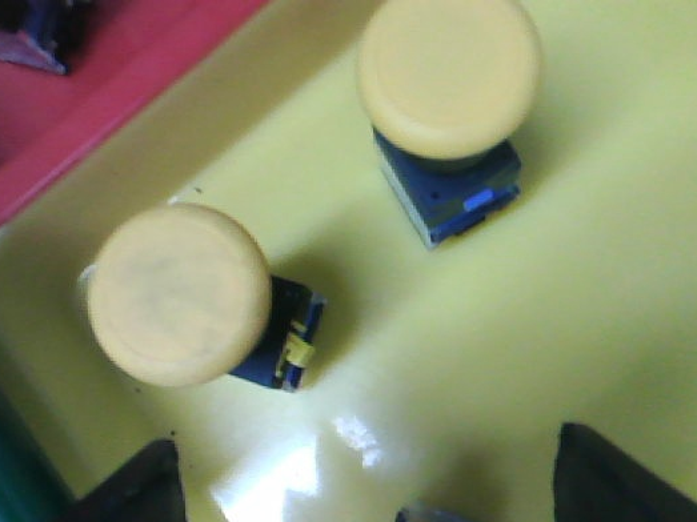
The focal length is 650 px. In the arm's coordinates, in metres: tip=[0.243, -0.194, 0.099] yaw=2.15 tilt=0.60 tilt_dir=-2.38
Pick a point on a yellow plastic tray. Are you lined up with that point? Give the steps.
Yellow plastic tray: pixel (623, 302)
Where the gripper would land if lowered vertically: (411, 474)
Error right in the picture ≈ 0.065 m
Error up in the picture ≈ 0.048 m
Picture right, in the arm's axes = (cos(yaw), sin(yaw)) = (cos(2.15), sin(2.15)) = (-0.547, 0.837)
Picture up, in the arm's axes = (-sin(yaw), cos(yaw)) = (-0.837, -0.547)
Move = error right × picture right + error up × picture up = 0.065 × (-0.547, 0.837) + 0.048 × (-0.837, -0.547) = (-0.076, 0.028) m
Target = tip + move = (0.243, -0.194) + (-0.076, 0.028) = (0.167, -0.166) m
Length of the move = √((-0.076)² + 0.028²) = 0.081 m
Lined up (within 0.02 m)? 0.081 ≥ 0.02, so no
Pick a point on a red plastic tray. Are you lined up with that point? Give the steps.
Red plastic tray: pixel (17, 125)
Where the gripper would land if lowered vertically: (411, 474)
Error right in the picture ≈ -0.130 m
Error up in the picture ≈ 0.119 m
Picture right, in the arm's axes = (cos(yaw), sin(yaw)) = (cos(2.15), sin(2.15)) = (-0.547, 0.837)
Picture up, in the arm's axes = (-sin(yaw), cos(yaw)) = (-0.837, -0.547)
Move = error right × picture right + error up × picture up = -0.130 × (-0.547, 0.837) + 0.119 × (-0.837, -0.547) = (-0.028, -0.174) m
Target = tip + move = (0.243, -0.194) + (-0.028, -0.174) = (0.215, -0.368) m
Length of the move = √((-0.028)² + (-0.174)²) = 0.176 m
Lined up (within 0.02 m)? 0.176 ≥ 0.02, so no
